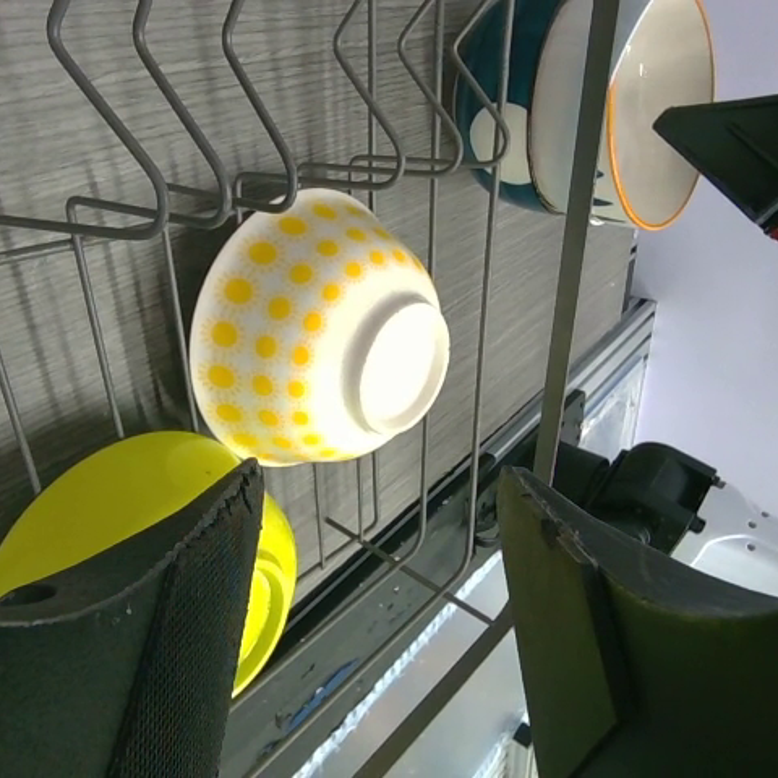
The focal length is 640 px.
Teleop here, how wide is the bowl at (321,333) so I can set the jaws?
a. 2 centimetres
b. 5 centimetres
c. 10 centimetres
c
